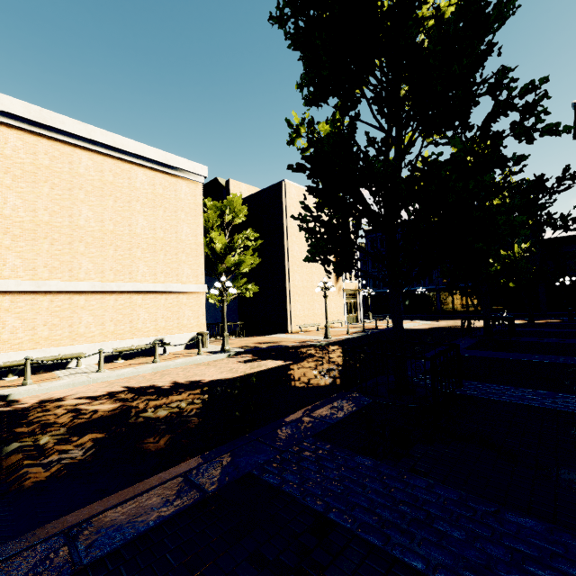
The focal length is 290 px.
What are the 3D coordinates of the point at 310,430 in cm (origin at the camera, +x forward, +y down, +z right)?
(495, 245, 39)

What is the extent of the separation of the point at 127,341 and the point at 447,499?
13.7 meters

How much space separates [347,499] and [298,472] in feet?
2.47

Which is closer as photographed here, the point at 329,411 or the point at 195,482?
the point at 195,482

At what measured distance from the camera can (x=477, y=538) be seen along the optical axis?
2.60 metres

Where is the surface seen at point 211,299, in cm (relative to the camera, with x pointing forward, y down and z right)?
(1870, 73, -494)

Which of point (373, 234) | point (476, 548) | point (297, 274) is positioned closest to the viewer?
point (476, 548)

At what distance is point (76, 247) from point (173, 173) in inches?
246

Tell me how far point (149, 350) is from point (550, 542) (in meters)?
14.7

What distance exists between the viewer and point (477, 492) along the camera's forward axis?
3.25 m

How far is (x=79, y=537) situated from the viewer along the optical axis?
280cm

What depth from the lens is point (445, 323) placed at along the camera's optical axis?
25734 mm

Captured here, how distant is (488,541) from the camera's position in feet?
8.42

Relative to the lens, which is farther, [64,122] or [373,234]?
[373,234]

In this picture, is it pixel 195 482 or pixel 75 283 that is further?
pixel 75 283

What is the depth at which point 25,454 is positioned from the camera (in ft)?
15.8

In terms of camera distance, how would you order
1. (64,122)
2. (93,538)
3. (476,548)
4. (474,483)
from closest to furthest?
1. (476,548)
2. (93,538)
3. (474,483)
4. (64,122)

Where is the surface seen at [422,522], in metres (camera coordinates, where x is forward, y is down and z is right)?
(2.81, 2.29, 1.31)

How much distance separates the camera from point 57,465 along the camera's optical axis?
4.43 m

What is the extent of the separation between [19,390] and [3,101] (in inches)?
416

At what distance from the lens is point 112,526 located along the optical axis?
2939 millimetres

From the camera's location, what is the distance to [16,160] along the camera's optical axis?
11.1m

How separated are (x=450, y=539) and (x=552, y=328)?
21.8 meters
